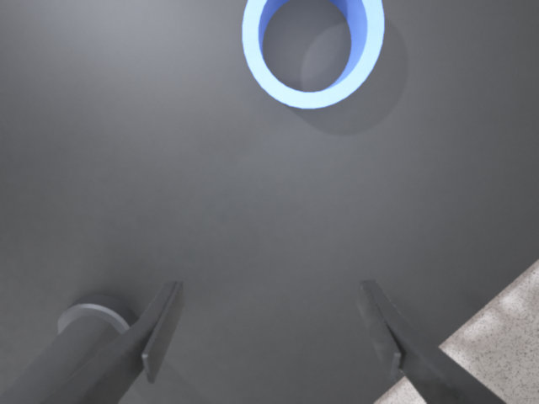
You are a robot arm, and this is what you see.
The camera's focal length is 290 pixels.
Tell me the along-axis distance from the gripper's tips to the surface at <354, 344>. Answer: 18.0 cm
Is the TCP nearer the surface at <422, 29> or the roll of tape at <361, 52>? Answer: The roll of tape
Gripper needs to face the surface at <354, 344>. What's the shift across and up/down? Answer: Right by 10.1 cm / down by 21.7 cm
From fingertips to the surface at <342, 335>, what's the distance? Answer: 28.6 cm
